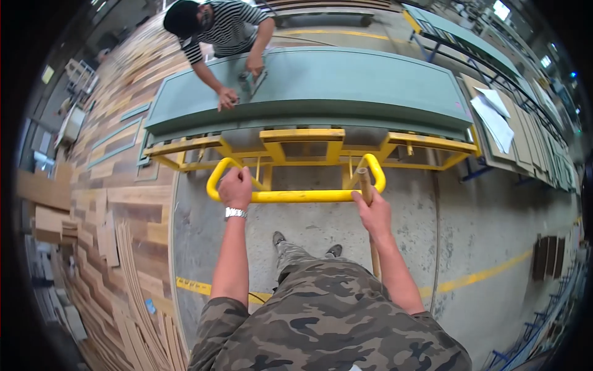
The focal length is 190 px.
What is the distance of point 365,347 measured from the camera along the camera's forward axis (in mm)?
178

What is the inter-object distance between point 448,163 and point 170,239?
2503 millimetres

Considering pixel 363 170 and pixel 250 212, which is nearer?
pixel 363 170

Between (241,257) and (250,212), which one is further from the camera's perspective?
(250,212)

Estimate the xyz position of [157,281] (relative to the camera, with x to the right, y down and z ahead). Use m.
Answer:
(-1.536, 0.878, 1.347)

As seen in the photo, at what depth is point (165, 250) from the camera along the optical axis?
4.593ft

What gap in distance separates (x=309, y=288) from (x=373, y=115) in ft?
3.121

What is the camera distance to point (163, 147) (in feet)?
3.150

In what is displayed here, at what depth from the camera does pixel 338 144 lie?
41.15 inches

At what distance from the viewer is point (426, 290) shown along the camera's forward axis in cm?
127.3

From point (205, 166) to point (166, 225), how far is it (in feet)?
2.329

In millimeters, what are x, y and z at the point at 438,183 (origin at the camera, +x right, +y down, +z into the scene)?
(1182, -112, 1414)

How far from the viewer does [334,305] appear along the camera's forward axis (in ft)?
0.934

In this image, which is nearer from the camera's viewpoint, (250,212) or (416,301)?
(416,301)

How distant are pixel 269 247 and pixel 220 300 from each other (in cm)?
115.9

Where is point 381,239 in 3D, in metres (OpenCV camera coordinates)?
(0.183, 0.107, 0.432)

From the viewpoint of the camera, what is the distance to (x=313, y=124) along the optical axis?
94.3cm

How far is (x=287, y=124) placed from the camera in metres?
0.987

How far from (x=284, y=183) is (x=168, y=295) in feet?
5.362

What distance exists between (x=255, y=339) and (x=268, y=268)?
1285 mm

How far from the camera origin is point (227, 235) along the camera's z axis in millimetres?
440
